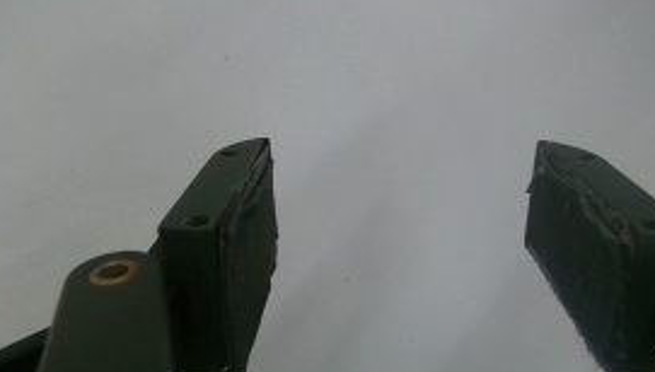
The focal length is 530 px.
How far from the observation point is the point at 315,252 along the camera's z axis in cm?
16.1

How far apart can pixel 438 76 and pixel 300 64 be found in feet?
0.163

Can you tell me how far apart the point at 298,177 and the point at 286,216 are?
0.044ft

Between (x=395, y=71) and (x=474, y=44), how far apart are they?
0.035 meters

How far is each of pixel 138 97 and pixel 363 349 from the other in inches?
4.18

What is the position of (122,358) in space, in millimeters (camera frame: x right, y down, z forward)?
(-23, 20, 62)

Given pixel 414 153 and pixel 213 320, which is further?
pixel 414 153

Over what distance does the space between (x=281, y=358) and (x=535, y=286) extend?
8.3cm

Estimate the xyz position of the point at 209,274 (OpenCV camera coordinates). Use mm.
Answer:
(-17, 13, 79)

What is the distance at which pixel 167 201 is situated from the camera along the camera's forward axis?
163 mm

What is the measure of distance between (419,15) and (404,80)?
0.099ft

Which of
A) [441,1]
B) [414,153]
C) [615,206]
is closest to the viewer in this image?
[615,206]

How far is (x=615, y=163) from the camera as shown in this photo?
0.601 ft

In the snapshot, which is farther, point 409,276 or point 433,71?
point 433,71

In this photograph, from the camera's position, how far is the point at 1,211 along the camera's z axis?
15.7cm

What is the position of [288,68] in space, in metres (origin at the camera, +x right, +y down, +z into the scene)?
(-0.013, -0.041, 0.184)

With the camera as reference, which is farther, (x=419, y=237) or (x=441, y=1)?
(x=441, y=1)

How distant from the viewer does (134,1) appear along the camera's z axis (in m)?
0.187

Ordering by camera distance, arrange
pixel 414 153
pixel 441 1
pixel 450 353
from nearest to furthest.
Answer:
pixel 450 353, pixel 414 153, pixel 441 1

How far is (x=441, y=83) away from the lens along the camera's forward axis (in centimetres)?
18.8

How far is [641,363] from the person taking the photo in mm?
81

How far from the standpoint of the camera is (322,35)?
0.190 metres

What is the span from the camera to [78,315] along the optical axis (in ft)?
0.227
